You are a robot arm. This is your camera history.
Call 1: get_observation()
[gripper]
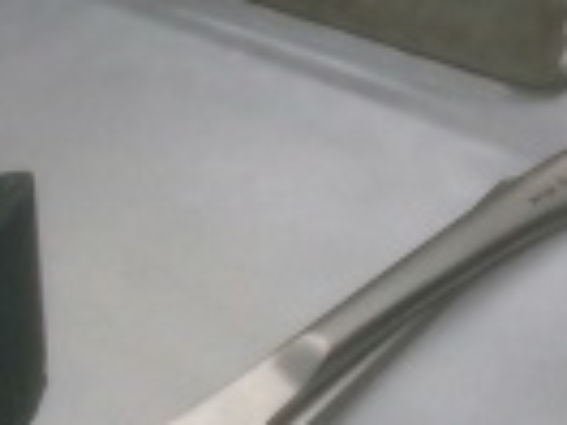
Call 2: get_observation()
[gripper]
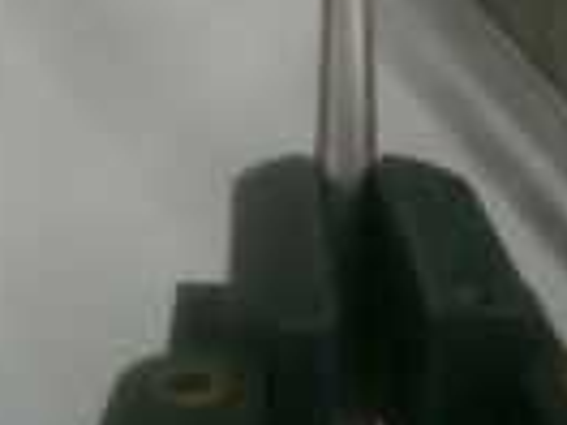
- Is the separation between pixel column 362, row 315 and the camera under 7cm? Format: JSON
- {"value": false}
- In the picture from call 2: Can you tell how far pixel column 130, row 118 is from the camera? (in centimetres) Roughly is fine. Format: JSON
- {"value_cm": 19}
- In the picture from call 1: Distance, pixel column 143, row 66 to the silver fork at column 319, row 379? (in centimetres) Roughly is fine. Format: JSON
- {"value_cm": 14}
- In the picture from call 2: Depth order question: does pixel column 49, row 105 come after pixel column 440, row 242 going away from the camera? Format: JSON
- {"value": true}
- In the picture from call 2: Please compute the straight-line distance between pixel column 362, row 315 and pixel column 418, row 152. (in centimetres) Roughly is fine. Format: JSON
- {"value_cm": 11}
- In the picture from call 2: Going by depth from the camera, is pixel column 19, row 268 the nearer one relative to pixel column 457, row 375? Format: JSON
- {"value": false}
